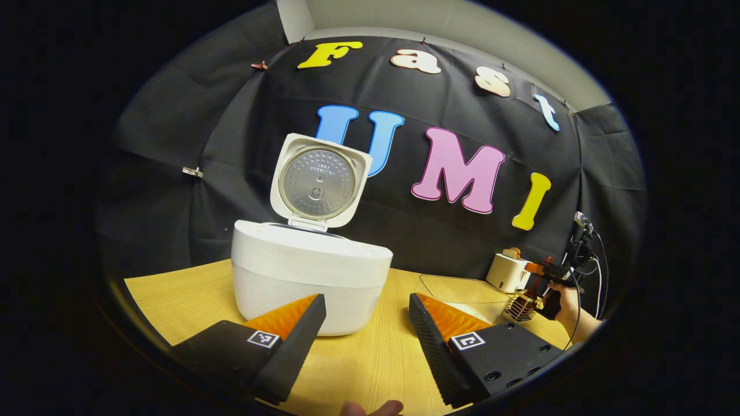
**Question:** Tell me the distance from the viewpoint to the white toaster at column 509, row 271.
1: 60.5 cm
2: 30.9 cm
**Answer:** 1

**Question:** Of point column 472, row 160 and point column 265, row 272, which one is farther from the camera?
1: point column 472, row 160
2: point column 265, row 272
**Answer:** 1

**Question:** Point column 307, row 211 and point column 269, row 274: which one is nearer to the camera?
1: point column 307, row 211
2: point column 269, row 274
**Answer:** 2

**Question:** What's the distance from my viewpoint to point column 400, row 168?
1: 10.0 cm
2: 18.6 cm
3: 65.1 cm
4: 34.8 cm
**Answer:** 3

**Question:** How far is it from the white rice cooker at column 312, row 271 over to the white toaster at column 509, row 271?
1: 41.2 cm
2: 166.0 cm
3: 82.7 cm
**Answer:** 3

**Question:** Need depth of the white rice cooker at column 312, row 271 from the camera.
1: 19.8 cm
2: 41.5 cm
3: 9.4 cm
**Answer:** 1

